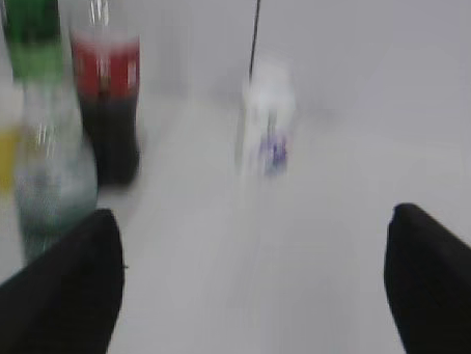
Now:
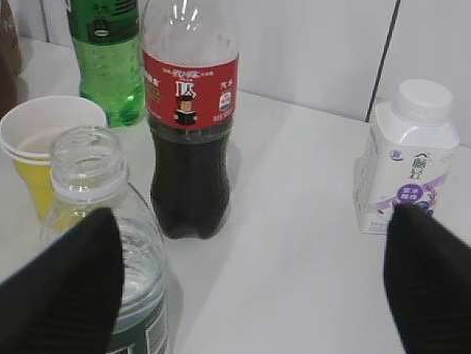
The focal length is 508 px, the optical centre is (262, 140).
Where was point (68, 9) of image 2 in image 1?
[4, 21]
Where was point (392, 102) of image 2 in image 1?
[253, 79]
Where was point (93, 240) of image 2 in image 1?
on the gripper
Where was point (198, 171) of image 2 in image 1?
[114, 128]
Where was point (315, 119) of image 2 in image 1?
[207, 105]
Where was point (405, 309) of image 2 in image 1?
on the gripper
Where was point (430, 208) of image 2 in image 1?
[285, 154]
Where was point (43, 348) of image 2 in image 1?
on the gripper
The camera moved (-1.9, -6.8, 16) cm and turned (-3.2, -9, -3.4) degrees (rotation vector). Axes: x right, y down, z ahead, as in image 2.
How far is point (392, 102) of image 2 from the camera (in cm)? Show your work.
Same point in image 1: (253, 79)
Lens distortion: small
With the camera's turn undone = (253, 79) rotated by (3.2, 9, 3.4) degrees = (338, 51)
Disparity in x = 338 − 392 = -54 px
Pixels from centre = 338 − 262 = 76 px
Depth = (focal length × move right − pixels from centre × move ahead) ÷ disparity = (508 × (-1.9) − 76 × 16) ÷ (-54) = (-965.2 − 1216) ÷ (-54) = -2181.2 ÷ (-54) = 40.4 cm
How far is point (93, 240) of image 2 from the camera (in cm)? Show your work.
Same point in image 1: it moves with the camera, so can't triangulate
Depth by eye ≈ 10.1 cm
